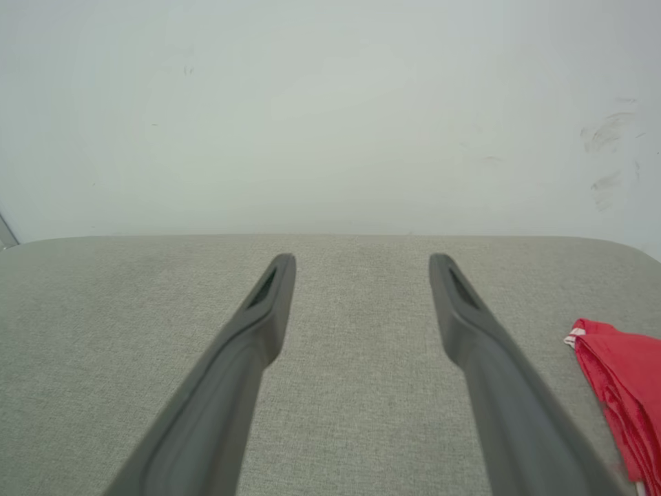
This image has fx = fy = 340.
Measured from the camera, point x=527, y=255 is 0.43 metres away.
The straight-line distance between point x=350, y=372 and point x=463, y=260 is 0.23 metres.
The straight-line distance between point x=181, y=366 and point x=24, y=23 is 0.78 metres.
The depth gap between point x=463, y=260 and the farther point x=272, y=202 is 0.30 metres.
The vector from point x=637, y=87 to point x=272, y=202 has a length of 0.69 metres.
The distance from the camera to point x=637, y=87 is 0.49 metres.
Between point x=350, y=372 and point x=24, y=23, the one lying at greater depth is point x=24, y=23.
